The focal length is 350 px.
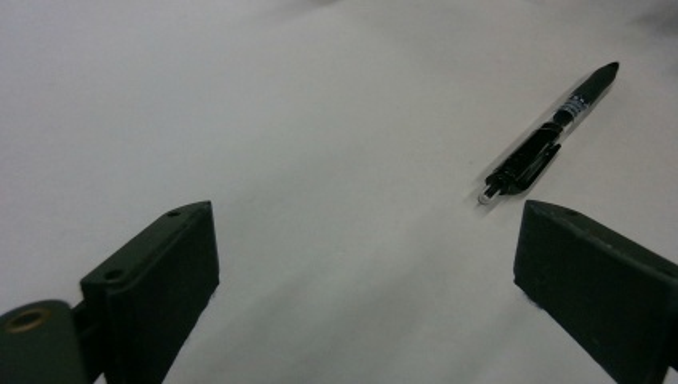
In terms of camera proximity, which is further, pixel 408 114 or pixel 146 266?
pixel 408 114

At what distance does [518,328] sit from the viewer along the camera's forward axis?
0.403 ft

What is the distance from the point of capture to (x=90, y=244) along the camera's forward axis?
132 millimetres

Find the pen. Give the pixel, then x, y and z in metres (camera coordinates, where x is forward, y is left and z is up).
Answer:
(547, 135), at (0.167, -0.101, 0.028)

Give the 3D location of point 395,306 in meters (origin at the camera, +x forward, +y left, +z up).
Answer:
(0.125, -0.021, -0.041)

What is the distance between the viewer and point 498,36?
23.6 cm

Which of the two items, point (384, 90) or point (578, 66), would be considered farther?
point (578, 66)

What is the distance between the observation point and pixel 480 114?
0.618 ft

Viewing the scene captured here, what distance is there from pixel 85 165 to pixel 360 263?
129mm

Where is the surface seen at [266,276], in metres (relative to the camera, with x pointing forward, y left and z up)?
(0.129, 0.027, -0.031)

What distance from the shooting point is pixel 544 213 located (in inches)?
3.24

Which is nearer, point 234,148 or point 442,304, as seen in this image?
point 442,304

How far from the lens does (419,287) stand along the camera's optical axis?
0.130 m

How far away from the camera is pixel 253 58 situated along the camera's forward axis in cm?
20.6

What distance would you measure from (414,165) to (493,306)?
70mm

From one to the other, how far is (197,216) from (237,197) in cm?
6.7

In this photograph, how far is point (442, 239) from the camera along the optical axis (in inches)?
5.60

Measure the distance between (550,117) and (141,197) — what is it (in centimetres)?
20.5
